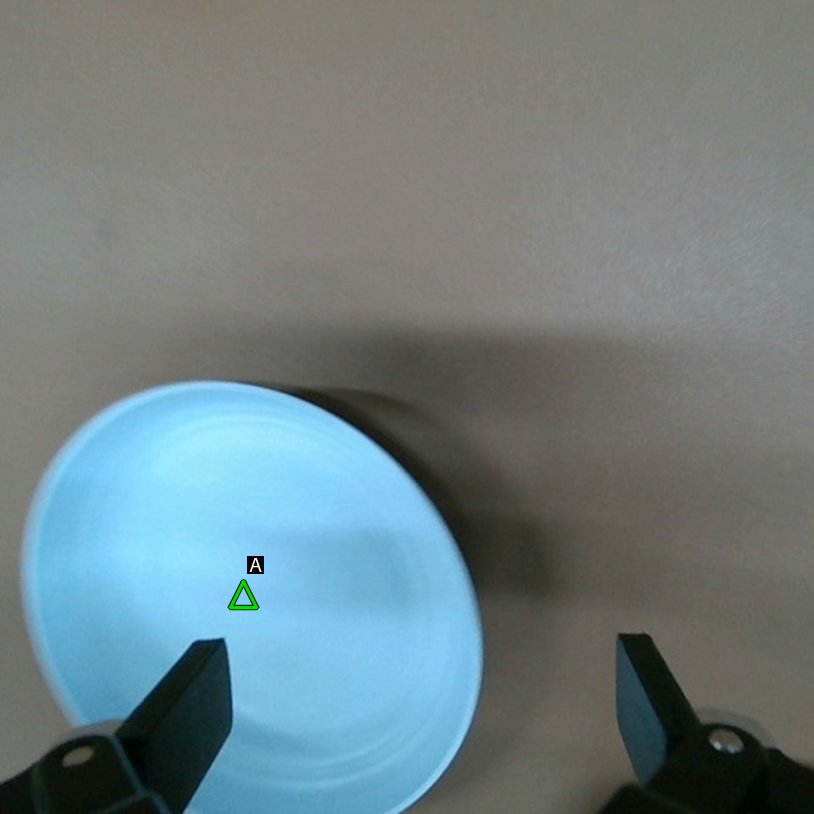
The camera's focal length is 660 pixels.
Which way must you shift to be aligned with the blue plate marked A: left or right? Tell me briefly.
Confirmed: left.
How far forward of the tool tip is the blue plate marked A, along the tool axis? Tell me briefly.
Approximately 11.6 cm.
